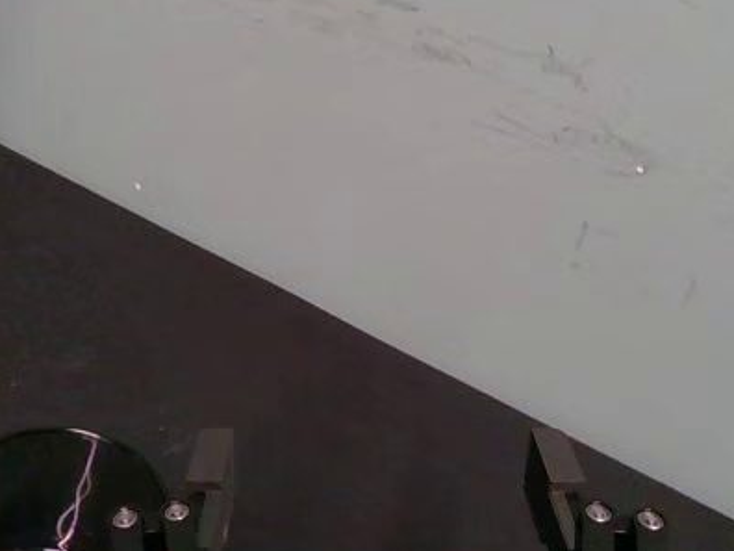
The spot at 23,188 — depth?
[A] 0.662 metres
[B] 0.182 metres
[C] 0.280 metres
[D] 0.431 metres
D
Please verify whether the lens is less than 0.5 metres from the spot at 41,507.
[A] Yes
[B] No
A
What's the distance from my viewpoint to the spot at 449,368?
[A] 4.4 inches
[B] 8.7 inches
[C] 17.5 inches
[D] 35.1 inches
C
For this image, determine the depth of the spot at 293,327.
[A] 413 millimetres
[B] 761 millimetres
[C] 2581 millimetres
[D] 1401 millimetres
A
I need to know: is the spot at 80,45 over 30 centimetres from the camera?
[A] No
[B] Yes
B
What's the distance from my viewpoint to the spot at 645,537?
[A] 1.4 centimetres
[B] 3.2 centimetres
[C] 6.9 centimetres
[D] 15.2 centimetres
D
